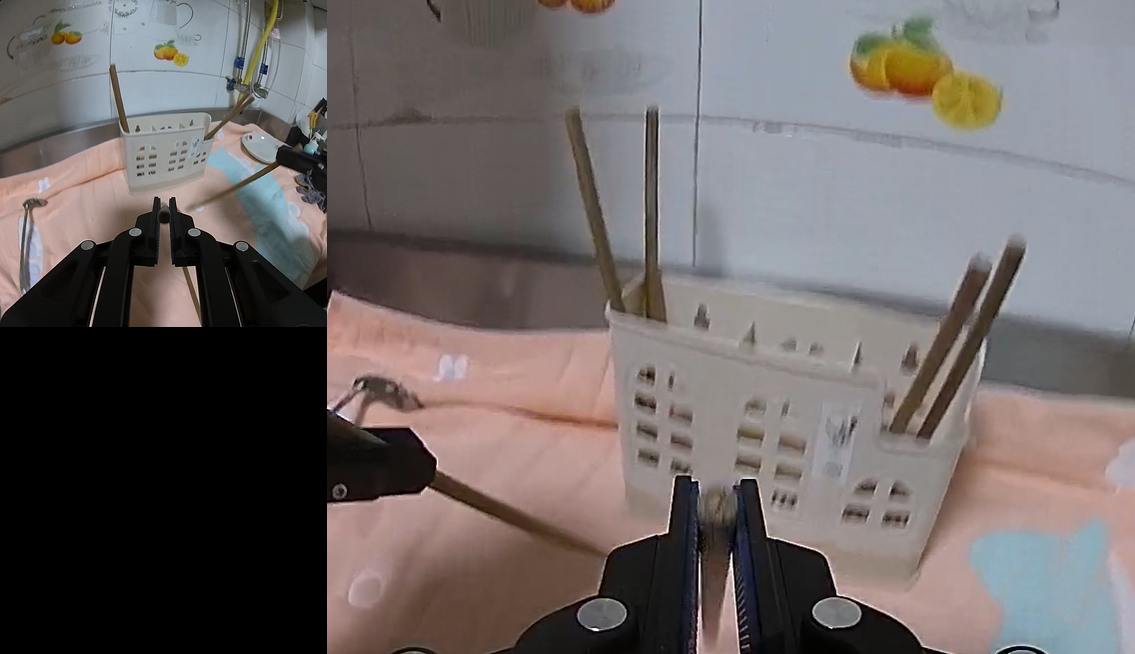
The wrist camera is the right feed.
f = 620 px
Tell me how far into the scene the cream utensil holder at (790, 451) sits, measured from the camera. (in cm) Roughly 30.4 cm from the viewpoint.
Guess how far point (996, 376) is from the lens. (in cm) 39.5 cm or so.
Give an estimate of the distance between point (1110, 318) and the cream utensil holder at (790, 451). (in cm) Somewhere around 26.1 cm.
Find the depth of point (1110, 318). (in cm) Approximately 37.8 cm.
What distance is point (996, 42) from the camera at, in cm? About 32.5 cm.
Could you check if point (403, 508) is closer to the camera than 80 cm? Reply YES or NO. YES
